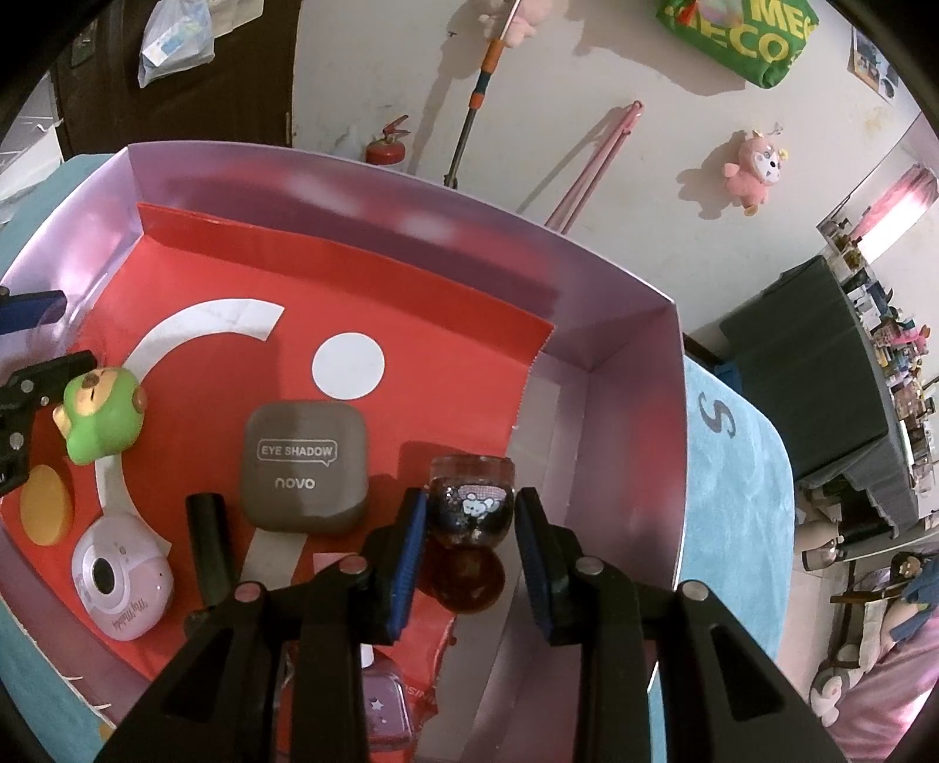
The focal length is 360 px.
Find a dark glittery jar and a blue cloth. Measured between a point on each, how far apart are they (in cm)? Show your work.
Dark glittery jar: at (470, 496), depth: about 10.8 cm
Blue cloth: at (741, 496), depth: about 18.9 cm
Difference in the image plane: about 18.8 cm
Depth difference = 18.9 - 10.8 = 8.1 cm
Distance = sqrt(difference in the image plane^2 + depth difference^2) = sqrt(18.8^2 + 8.1^2) = 20.5 cm
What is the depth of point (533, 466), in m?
0.157
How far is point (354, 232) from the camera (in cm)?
13.8
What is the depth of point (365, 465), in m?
0.121
